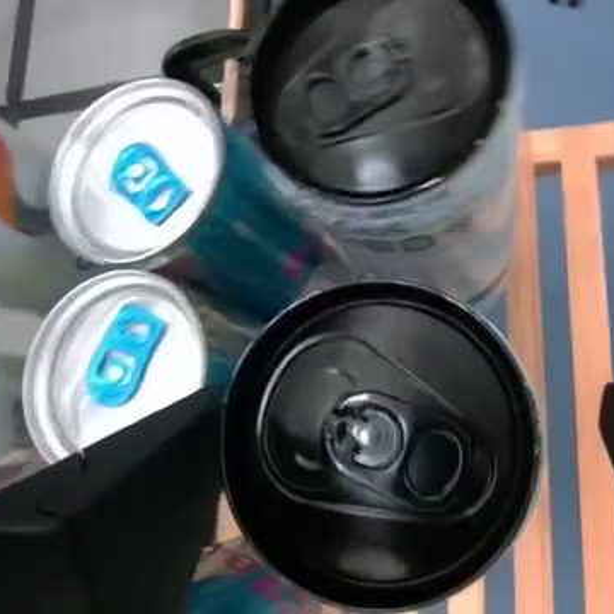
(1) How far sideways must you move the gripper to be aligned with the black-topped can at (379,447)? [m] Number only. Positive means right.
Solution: -0.008
